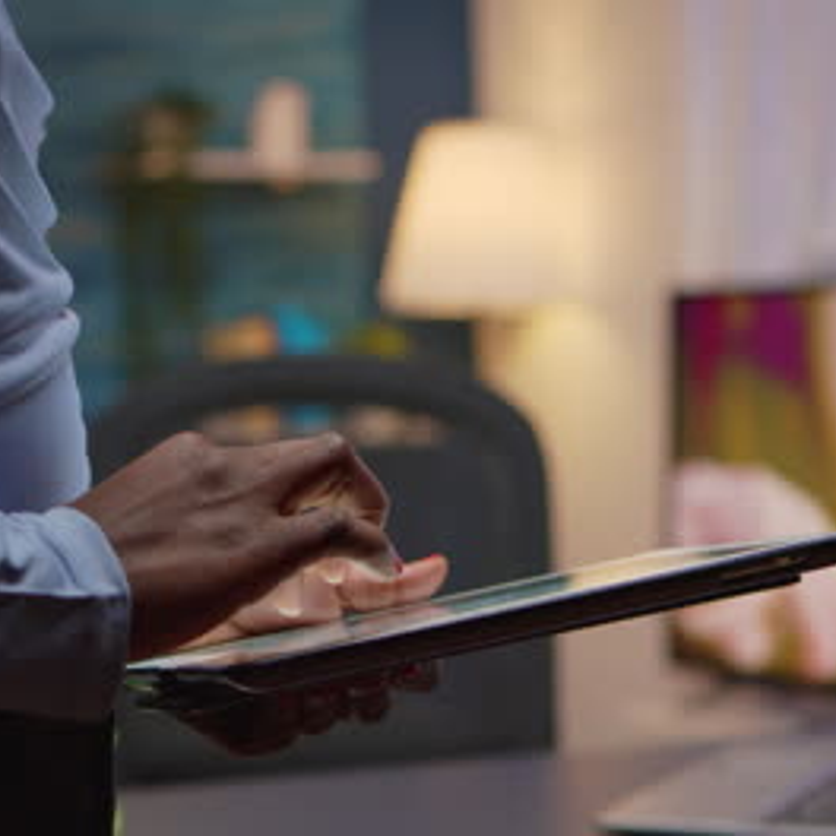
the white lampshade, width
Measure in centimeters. 25.7 cm
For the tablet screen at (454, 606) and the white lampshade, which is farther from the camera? the white lampshade
